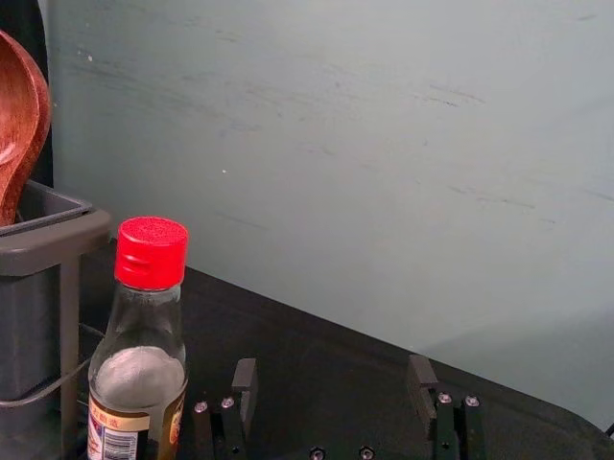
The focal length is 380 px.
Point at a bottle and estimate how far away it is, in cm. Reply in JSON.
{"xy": [137, 376], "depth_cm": 17.5}
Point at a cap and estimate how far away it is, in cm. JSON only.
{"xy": [152, 243], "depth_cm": 15.5}
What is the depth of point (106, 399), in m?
0.175
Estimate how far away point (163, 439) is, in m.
0.194
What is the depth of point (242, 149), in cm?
72.6
